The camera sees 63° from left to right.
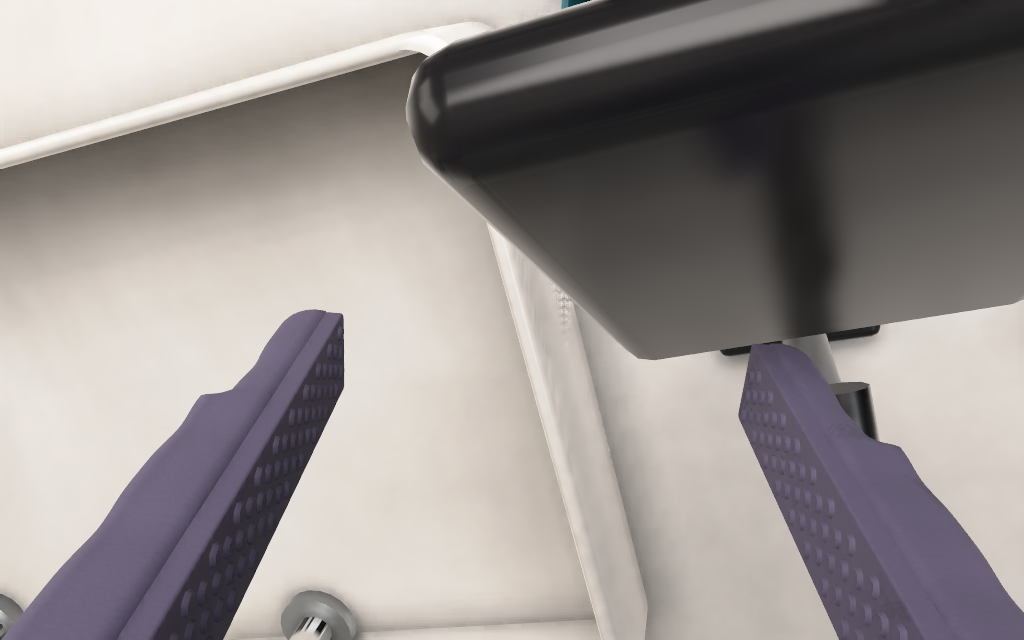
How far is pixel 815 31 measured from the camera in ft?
0.33

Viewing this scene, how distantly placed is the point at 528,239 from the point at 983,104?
0.07 metres

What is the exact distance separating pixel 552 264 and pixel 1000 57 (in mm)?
83

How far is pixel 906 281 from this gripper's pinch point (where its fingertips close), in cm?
9.4

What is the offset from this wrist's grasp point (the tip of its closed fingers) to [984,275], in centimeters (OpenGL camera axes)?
(10.6, 2.0, -3.0)

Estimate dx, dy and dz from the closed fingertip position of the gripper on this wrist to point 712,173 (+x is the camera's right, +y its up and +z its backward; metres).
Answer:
(0.024, 0.031, 0.041)

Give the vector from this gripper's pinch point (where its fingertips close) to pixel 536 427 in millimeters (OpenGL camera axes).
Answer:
(12, -70, -443)

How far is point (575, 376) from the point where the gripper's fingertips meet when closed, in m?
0.38

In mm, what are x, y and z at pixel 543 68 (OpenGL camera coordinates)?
(4, 34, -111)

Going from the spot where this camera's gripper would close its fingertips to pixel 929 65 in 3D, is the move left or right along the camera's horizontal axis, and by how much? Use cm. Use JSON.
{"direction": "right", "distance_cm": 4.5}

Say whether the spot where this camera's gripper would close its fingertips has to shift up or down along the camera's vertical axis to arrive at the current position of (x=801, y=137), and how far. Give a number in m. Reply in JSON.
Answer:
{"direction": "up", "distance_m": 0.035}

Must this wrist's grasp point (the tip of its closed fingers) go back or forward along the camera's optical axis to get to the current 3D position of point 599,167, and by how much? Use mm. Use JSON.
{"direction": "back", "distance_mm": 47}

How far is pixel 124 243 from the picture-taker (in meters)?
0.63

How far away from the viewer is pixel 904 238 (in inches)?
6.52

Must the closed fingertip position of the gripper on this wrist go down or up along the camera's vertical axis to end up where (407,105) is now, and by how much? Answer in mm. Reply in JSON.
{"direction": "up", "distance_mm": 41}

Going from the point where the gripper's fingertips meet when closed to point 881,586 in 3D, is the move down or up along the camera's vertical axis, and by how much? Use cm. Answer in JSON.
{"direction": "down", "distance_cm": 2.3}

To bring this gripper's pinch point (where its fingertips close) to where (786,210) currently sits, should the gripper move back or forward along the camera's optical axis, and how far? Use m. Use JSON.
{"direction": "back", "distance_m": 0.023}

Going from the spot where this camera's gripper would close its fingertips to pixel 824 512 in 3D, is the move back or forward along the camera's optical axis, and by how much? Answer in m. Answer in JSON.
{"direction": "back", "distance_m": 0.049}

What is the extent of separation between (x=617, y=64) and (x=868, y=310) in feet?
0.47

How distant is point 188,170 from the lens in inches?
23.40
